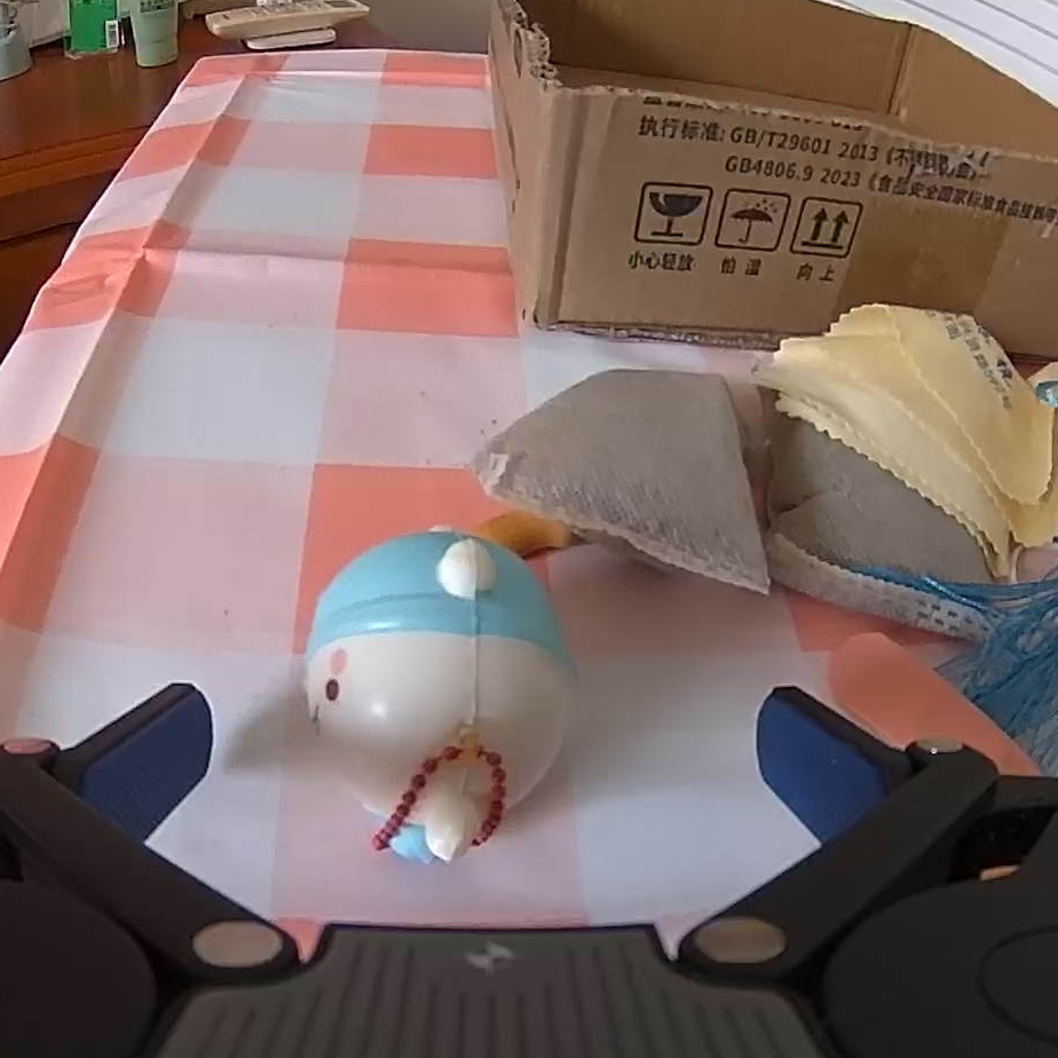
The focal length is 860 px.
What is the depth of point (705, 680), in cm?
17.0
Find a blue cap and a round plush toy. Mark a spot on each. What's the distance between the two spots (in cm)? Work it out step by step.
Blue cap: pixel (393, 587), depth ≈ 12.9 cm
Round plush toy: pixel (437, 660), depth ≈ 12.1 cm
Gap across the image ≈ 1.2 cm
Depth gap = 12.9 - 12.1 = 0.8 cm
Total distance = √(gap across the image² + depth gap²) = √(1.2² + 0.8²) = 1.4 cm
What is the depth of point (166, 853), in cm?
13.3
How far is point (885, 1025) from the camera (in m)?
0.045
